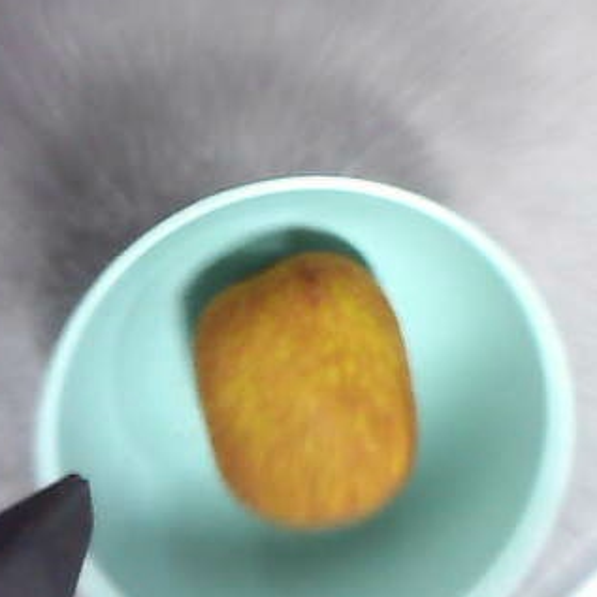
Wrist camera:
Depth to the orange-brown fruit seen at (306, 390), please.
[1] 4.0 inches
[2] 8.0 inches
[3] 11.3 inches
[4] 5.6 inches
2
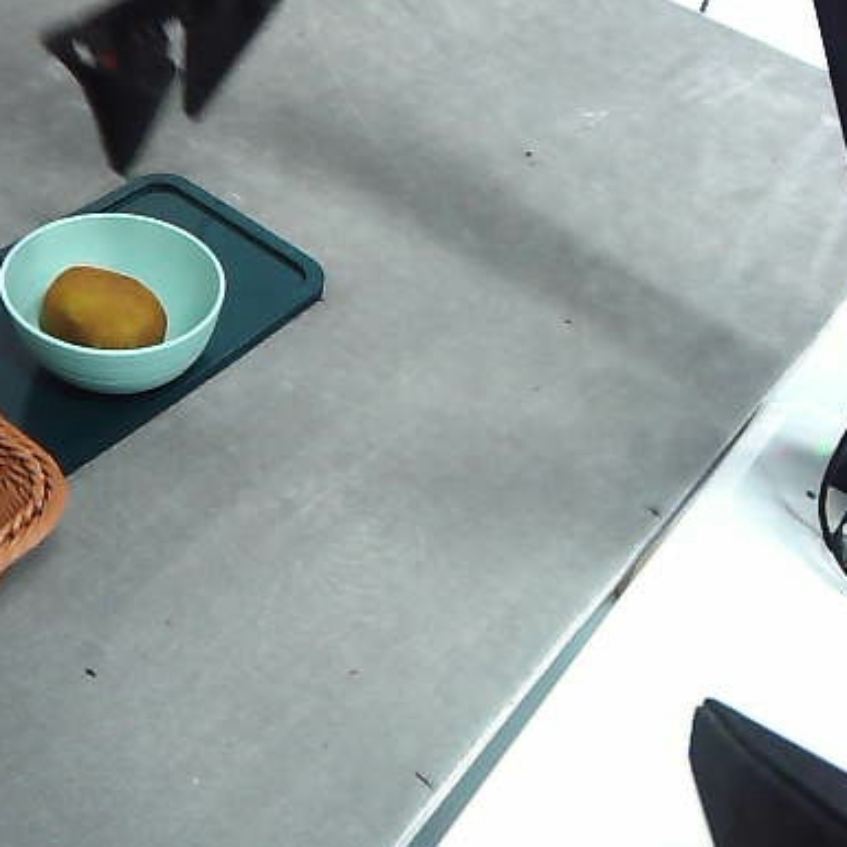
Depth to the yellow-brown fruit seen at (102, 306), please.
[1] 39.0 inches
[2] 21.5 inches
2
